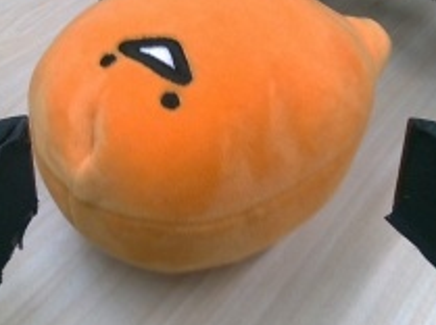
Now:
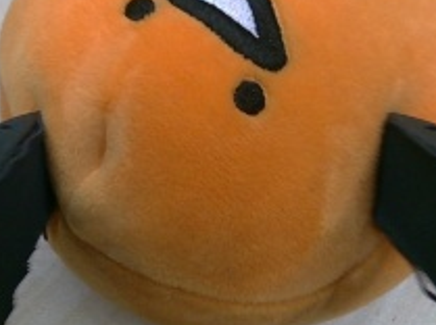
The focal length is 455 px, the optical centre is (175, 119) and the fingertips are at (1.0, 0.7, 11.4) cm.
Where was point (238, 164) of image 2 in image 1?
[165, 137]
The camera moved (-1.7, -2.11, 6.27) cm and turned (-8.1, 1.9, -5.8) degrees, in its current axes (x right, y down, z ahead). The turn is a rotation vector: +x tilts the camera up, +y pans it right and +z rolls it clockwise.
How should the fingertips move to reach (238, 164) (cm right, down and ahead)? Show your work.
In image 1: (165, 137)
Lens distortion: small
Corrected for the turn = (165, 137) rotated by (8.1, -1.9, 5.8) degrees = (151, 71)
Disparity in y = 71 - 164 = -93 px
Pixels from centre = 71 - 119 = -48 px
Depth = (focal length * move down - pixels from centre * move ahead) / disparity = (455 * (-2.11) - (-48) * 6.27) / (-93) = (-960.05 - (-300.96)) / (-93) = -659.09 / (-93) = 7.1 cm
Right of the camera = (x - centre x) * depth / focal length = (238 - 175) * 7.1 / 455 = 1.0 cm
Down from the camera = (y - centre y) * depth / focal length = (164 - 119) * 7.1 / 455 = 0.7 cm
From the fingertips = (right, down, depth) - fingertips = (1.0, 0.7, 7.1) - (1.0, 0.7, 11.4) = (0.0, 0.0, -4.3) cm
Is that point where the fingertips would close? maybe
